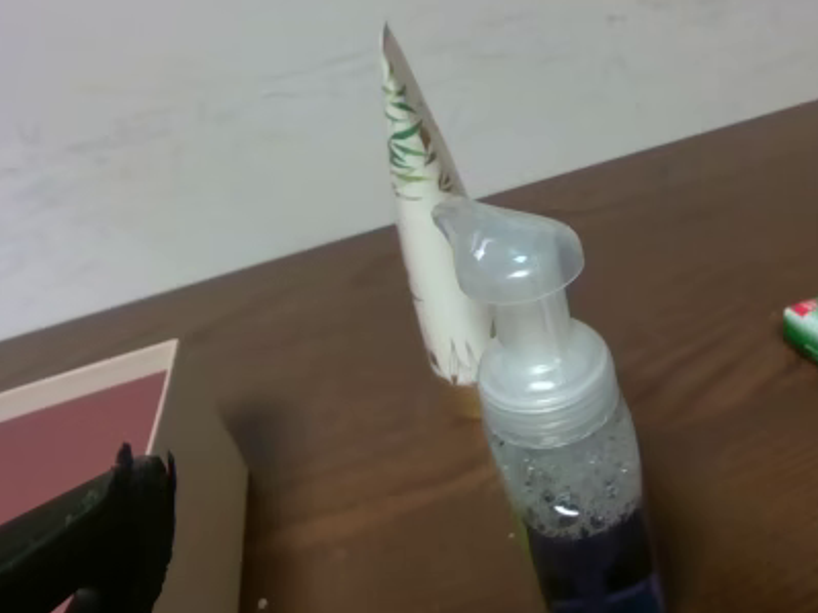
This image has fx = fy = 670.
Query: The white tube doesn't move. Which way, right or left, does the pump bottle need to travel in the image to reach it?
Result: Left
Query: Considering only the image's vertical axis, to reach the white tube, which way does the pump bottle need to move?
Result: Up
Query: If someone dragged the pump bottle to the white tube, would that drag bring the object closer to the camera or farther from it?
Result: Farther
